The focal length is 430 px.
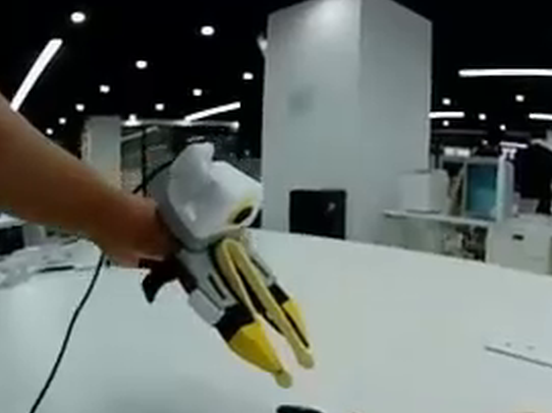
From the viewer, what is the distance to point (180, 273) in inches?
14.59

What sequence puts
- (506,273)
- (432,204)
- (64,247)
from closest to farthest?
(506,273) → (64,247) → (432,204)

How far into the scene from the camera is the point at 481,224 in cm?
234.9

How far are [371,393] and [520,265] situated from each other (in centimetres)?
217.1

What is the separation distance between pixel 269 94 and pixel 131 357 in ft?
10.57

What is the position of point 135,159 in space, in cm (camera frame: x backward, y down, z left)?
(-638.4, -79.5, 215.6)

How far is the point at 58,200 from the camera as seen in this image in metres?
0.37

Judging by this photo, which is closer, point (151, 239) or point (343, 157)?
point (151, 239)

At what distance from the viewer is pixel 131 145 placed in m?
6.44

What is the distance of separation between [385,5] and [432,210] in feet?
5.66

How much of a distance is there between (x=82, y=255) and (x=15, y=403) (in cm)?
100.6

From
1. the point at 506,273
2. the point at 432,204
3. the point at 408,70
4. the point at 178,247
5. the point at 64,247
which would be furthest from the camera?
the point at 408,70

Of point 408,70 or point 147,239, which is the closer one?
point 147,239

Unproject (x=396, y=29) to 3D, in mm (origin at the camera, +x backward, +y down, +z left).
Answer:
(-3186, -1473, -869)

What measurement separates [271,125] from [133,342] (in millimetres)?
3056

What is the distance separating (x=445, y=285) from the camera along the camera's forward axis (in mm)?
892

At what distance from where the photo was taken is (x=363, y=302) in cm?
78.5

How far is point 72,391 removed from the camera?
0.46 m

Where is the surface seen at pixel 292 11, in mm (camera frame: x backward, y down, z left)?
(-3438, -1692, -59)

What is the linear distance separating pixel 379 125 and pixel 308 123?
20.93 inches

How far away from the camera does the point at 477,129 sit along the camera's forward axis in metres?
5.53

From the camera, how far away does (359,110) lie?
2974 millimetres
